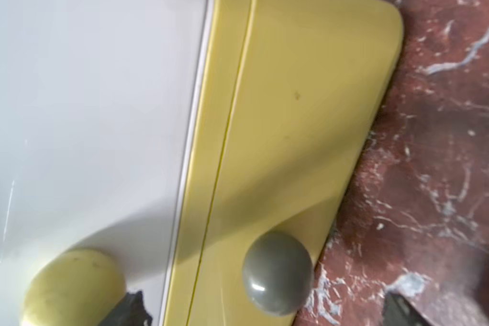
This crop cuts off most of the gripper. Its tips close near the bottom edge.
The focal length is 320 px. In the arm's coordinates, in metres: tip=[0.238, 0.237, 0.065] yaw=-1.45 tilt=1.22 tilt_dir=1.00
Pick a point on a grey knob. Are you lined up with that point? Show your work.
Grey knob: pixel (277, 273)
Where the gripper would land if it went straight down: (401, 287)
Error right in the picture ≈ -0.021 m
Error up in the picture ≈ 0.005 m
Picture right, in the arm's axes = (cos(yaw), sin(yaw)) = (cos(-1.45), sin(-1.45)) = (0.121, -0.993)
Picture up, in the arm's axes = (-sin(yaw), cos(yaw)) = (0.993, 0.121)
Move = error right * picture right + error up * picture up = -0.021 * (0.121, -0.993) + 0.005 * (0.993, 0.121) = (0.002, 0.021) m
Goal = tip + move = (0.238, 0.237) + (0.002, 0.021) = (0.240, 0.258) m
Distance to move = sqrt(0.002^2 + 0.021^2) = 0.021 m
Lined up (within 0.02 m)? 0.021 >= 0.02, so no
